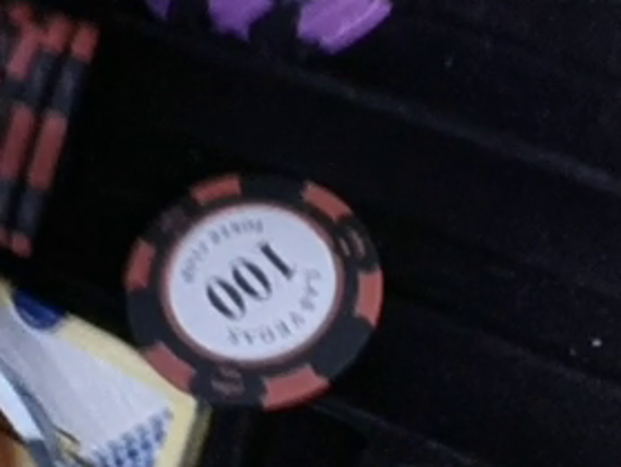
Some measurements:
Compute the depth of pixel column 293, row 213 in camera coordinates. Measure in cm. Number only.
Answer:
11.7
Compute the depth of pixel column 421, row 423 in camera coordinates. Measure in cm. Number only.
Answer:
10.7
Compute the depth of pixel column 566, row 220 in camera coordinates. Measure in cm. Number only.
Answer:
10.2
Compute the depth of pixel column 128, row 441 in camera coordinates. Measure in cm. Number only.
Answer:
11.7
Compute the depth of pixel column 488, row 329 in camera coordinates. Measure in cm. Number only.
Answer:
10.5
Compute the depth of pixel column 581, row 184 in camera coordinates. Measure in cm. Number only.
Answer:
10.1
